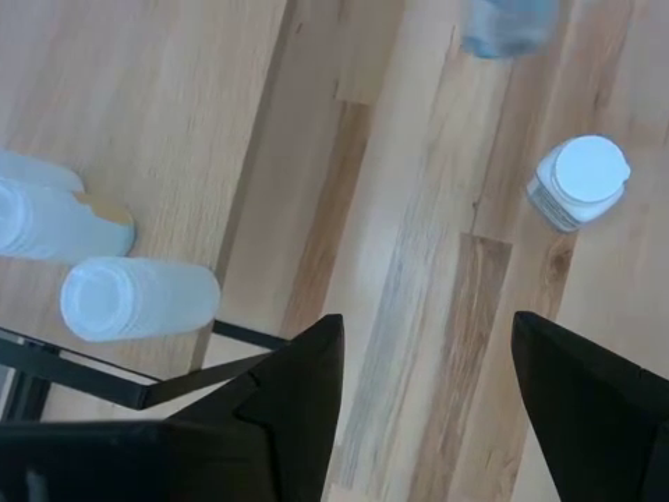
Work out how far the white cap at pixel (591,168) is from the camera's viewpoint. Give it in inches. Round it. 10
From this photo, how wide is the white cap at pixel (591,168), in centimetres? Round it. 4
